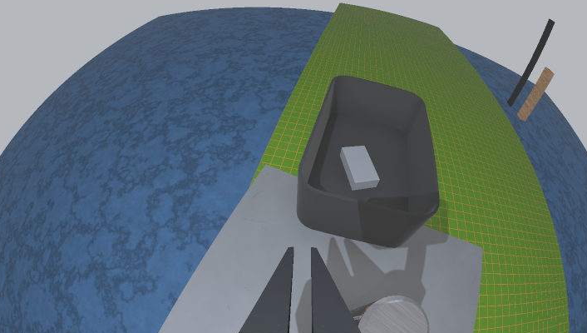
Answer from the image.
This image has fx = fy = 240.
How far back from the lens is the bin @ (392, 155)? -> Maybe 384 millimeters.
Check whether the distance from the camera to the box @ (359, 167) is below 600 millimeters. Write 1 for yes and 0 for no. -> 1
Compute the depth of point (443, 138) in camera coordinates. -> Point (443, 138) sits about 426 millimeters away.
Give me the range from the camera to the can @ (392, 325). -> 115 millimeters or so.
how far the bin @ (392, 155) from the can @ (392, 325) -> They're about 314 millimeters apart.
